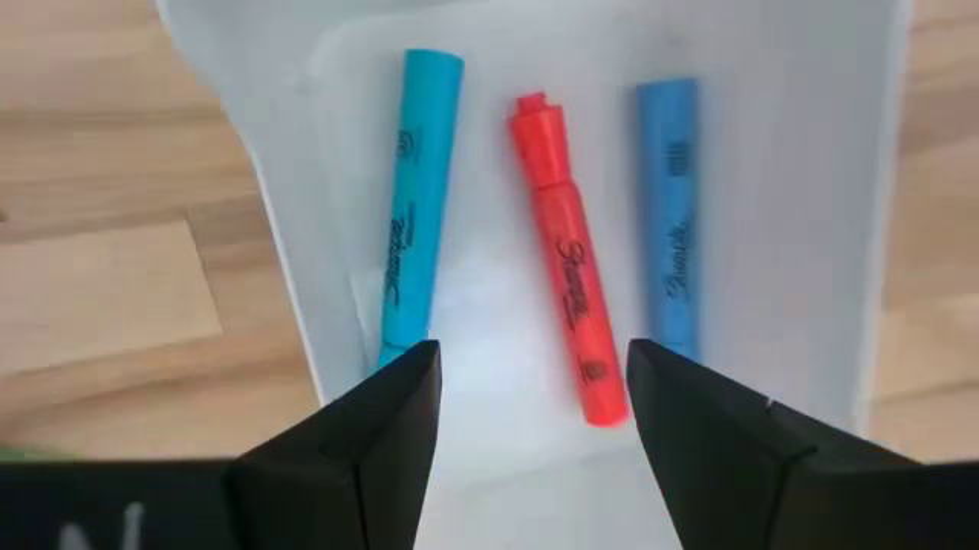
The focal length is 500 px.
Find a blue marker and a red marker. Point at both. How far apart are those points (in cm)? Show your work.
Blue marker: pixel (433, 67), depth ≈ 14.4 cm
Red marker: pixel (536, 122), depth ≈ 15.4 cm
Difference across the image ≈ 3.3 cm
Depth difference = 15.4 − 14.4 = 1.0 cm
Straight-line distance = √(difference across the image² + depth difference²) = √(3.3² + 1.0²) = 3.4 cm
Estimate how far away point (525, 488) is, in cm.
20.5
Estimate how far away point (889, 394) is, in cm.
22.5
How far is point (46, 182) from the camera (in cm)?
15.2
